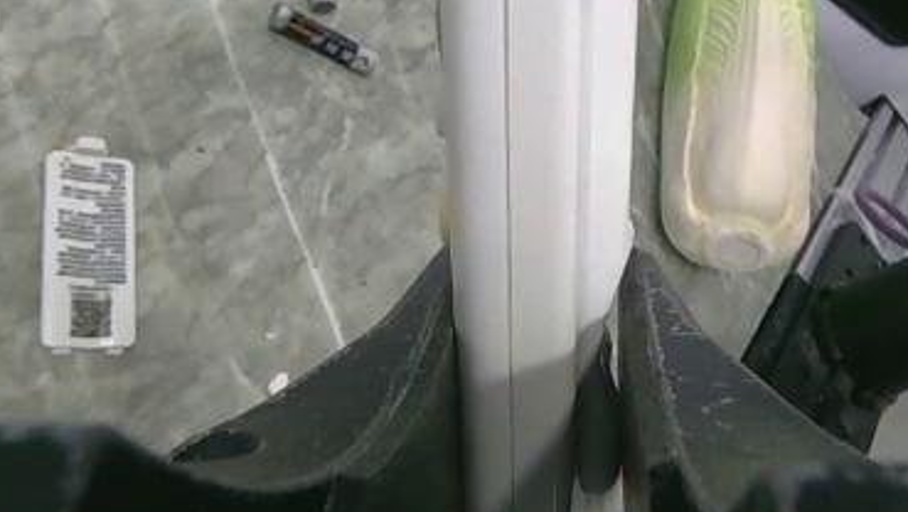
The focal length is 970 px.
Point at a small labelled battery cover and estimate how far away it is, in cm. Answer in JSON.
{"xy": [87, 274], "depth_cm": 26.3}
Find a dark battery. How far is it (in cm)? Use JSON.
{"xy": [289, 20], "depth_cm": 35.5}
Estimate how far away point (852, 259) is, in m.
0.57
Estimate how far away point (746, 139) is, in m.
0.44
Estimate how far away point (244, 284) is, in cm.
29.9
